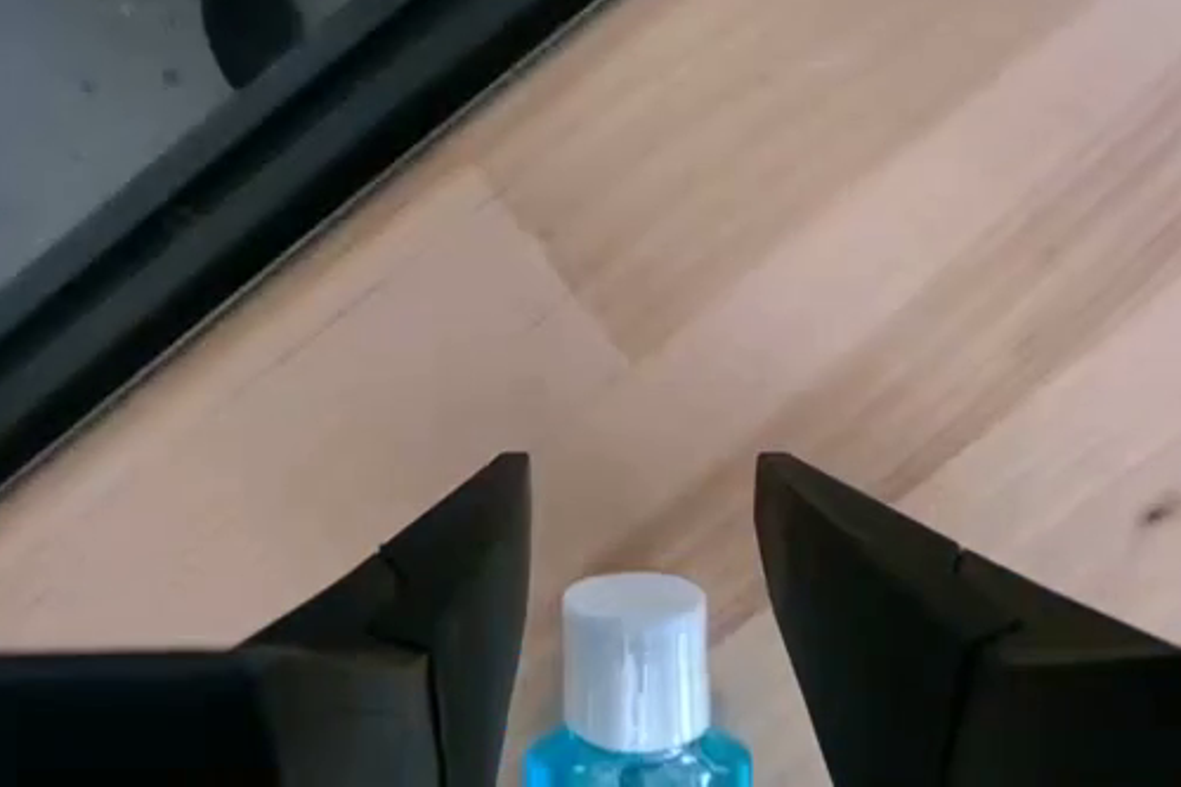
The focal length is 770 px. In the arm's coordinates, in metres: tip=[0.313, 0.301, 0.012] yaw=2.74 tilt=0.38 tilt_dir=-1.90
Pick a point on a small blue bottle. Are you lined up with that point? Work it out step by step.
Small blue bottle: at (636, 750)
Going straight down, the gripper lands at: (645, 464)
Gap right in the picture ≈ -0.002 m
Gap up in the picture ≈ -0.041 m
Picture right, in the arm's axes = (cos(yaw), sin(yaw)) = (cos(2.74), sin(2.74)) = (-0.920, 0.391)
Picture up, in the arm's axes = (-sin(yaw), cos(yaw)) = (-0.391, -0.920)
Move = gap right * picture right + gap up * picture up = -0.002 * (-0.920, 0.391) + (-0.041) * (-0.391, -0.920) = (0.018, 0.037) m
New position = tip + move = (0.313, 0.301) + (0.018, 0.037) = (0.331, 0.338) m
Length of the move = sqrt(0.018^2 + 0.037^2) = 0.041 m
Lined up (within 0.02 m)? 0.041 >= 0.02, so no
